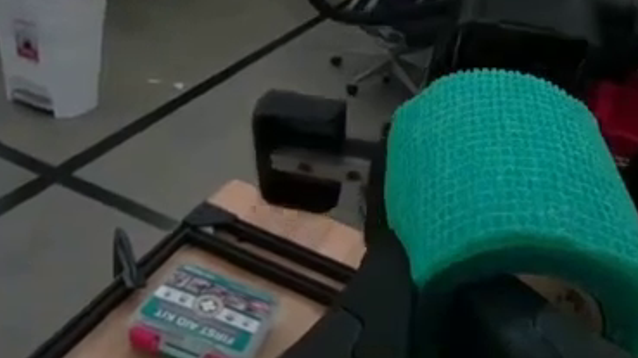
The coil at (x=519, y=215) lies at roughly 0.086 metres from the camera.
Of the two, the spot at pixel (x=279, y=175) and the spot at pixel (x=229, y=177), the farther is the spot at pixel (x=229, y=177).
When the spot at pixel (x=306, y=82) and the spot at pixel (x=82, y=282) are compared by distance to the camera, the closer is the spot at pixel (x=82, y=282).
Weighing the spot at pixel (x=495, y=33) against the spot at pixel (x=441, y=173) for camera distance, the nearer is the spot at pixel (x=441, y=173).
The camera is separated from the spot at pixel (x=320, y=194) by 0.244 metres.
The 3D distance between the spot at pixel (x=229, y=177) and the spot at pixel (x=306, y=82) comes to 1.091 metres.
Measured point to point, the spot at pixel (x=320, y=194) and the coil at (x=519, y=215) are 0.160 metres apart.
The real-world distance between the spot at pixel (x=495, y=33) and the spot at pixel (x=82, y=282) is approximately 1.763 metres.
